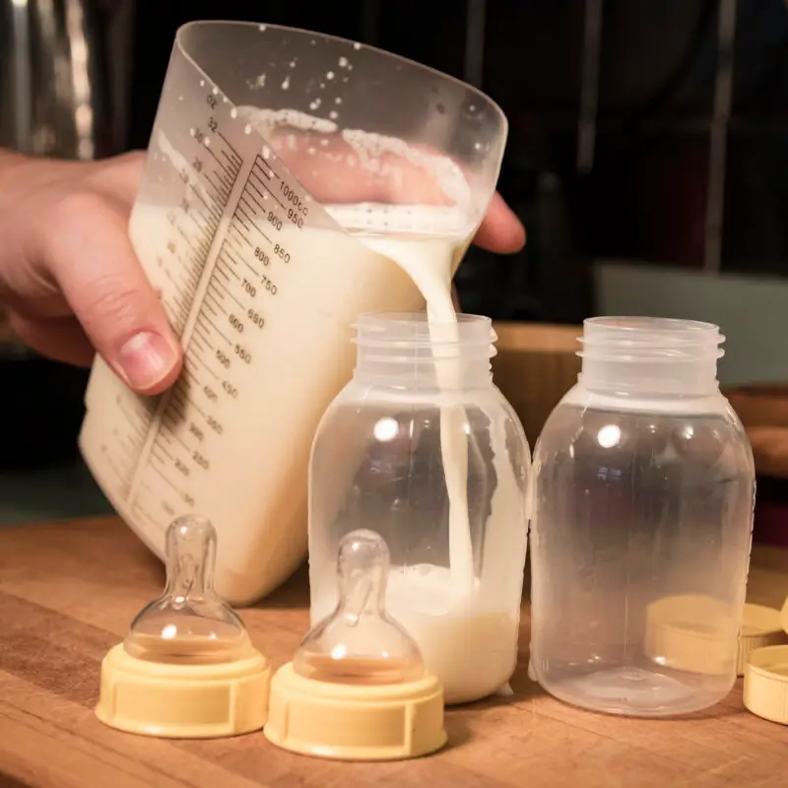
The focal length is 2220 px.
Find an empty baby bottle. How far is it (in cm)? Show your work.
Position in the image: (640, 524)
Edge pixels: (631, 713), (652, 320)
Apparent span = sqrt((652 - 631)**2 + (713 - 320)**2) = 394 px
Physical span ~ 10.9 cm
Depth = focal length * physical span / apparent span = 2220 * 10.9 / 394 = 61.4 cm
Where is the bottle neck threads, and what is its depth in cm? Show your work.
Position in the image: (650, 357)
Edge pixels: (579, 353), (721, 357)
Apparent span = sqrt((721 - 579)**2 + (357 - 353)**2) = 142 px
Physical span ~ 3.8 cm
Depth = focal length * physical span / apparent span = 2220 * 3.8 / 142 = 59.4 cm
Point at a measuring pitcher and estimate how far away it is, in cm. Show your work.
Position in the image: (277, 270)
Edge pixels: (163, 554), (360, 45)
Apparent span = sqrt((360 - 163)**2 + (554 - 45)**2) = 546 px
Physical span ~ 16.9 cm
Depth = focal length * physical span / apparent span = 2220 * 16.9 / 546 = 68.7 cm
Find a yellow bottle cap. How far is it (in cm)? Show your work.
Position in the image: (358, 675)
Edge pixels: (354, 759), (363, 531)
Apparent span = sqrt((363 - 354)**2 + (759 - 531)**2) = 228 px
Physical span ~ 5.8 cm
Depth = focal length * physical span / apparent span = 2220 * 5.8 / 228 = 56.5 cm
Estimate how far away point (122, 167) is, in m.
0.797
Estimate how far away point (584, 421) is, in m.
0.610
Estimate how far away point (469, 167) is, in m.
0.694
